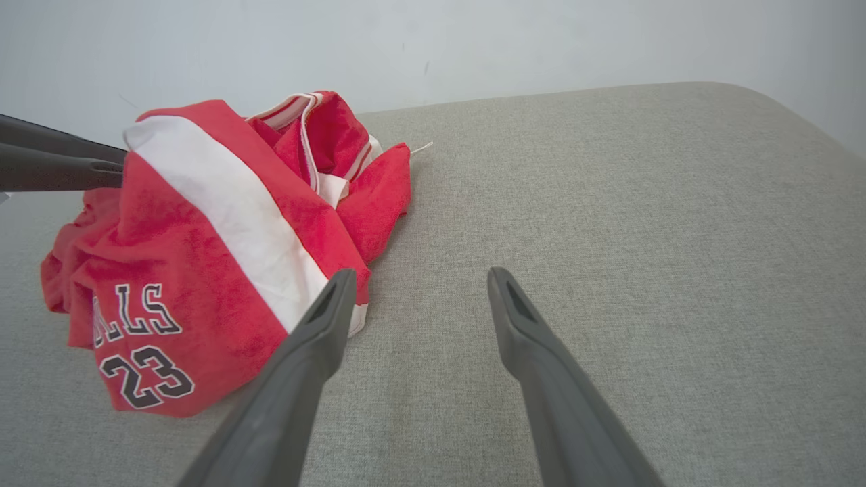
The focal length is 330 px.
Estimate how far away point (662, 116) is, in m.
0.33
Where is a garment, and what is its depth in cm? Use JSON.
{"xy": [191, 264], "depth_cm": 15.0}
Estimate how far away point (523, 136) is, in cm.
32.2
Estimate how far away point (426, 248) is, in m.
0.23
